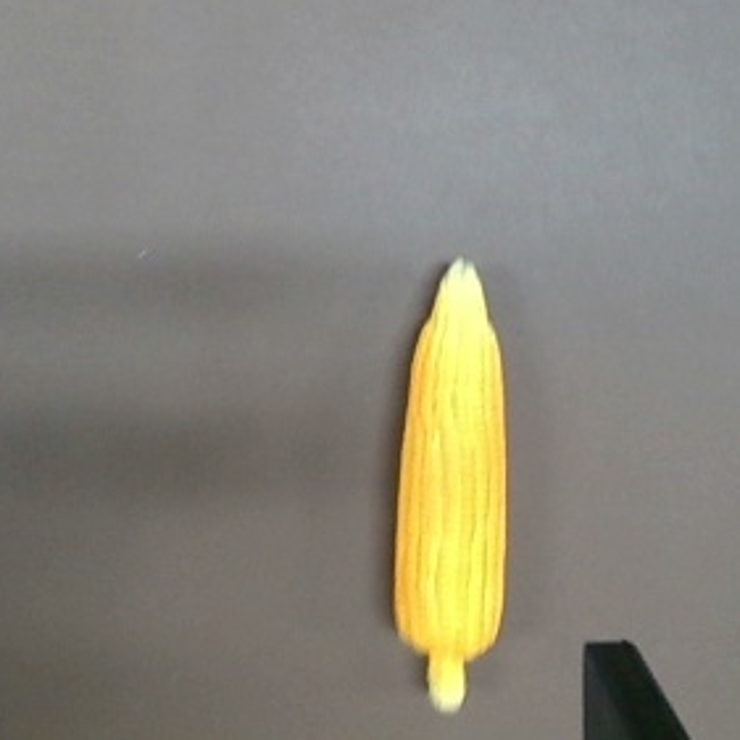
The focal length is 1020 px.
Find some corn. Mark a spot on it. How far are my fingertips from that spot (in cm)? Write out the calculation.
Where the fingertips would meet: pixel (287, 657), depth ~ 16.4 cm
Corn: pixel (449, 520), depth ~ 45.1 cm
Ahead = object depth - fingertip depth = 45.1 - 16.4 = 28.7 cm
Right of the fingertips ~ 5.3 cm
Down from the fingertips ~ 4.4 cm
Distance = sqrt(ahead**2 + right**2 + down**2) = sqrt(28.7**2 + 5.3**2 + 4.4**2) = 29.5 cm
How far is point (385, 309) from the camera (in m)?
0.48
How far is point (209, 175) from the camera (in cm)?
47.7
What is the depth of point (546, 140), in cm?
47.2
